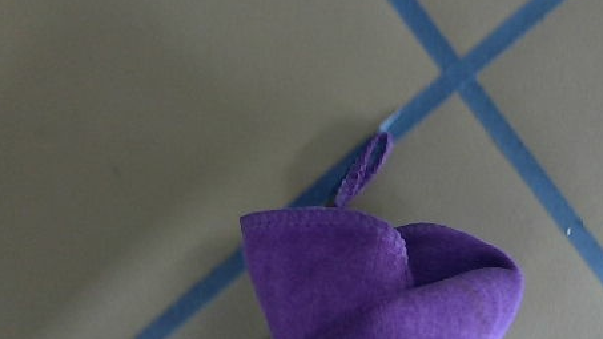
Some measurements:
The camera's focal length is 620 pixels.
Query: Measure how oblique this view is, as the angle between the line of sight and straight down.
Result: 5 degrees
